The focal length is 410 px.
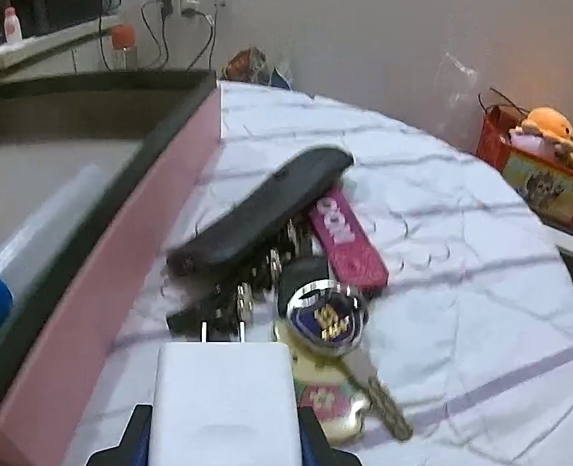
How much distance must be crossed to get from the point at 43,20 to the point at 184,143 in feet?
3.307

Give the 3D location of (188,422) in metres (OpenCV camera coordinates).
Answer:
(-0.024, 0.047, 0.093)

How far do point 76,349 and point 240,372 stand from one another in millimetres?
62

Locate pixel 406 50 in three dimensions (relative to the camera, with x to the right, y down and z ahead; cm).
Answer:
(34.9, -52.4, 105.1)

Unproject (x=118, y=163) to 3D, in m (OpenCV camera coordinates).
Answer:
(-0.118, -0.054, 0.277)

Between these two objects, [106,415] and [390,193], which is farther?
[390,193]

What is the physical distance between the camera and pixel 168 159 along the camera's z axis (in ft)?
0.680

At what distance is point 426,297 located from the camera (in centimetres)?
19.7

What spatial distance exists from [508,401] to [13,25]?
47.95 inches

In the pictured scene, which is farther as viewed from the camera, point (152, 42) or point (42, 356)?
point (152, 42)

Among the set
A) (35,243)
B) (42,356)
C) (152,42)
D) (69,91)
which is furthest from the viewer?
(152,42)

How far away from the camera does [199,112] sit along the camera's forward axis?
0.258m

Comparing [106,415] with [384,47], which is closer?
[106,415]

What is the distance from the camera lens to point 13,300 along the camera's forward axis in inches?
6.11

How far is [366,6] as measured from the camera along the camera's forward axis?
1.011 meters

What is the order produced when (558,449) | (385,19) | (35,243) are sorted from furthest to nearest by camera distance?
(385,19)
(35,243)
(558,449)

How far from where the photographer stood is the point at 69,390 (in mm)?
119

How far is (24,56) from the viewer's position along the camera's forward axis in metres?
0.788

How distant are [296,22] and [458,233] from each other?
1.037 m

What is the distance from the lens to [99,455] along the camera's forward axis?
0.255 feet

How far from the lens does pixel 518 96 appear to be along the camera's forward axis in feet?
3.351

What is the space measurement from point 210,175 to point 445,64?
99.9cm

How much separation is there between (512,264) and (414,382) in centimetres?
12.7
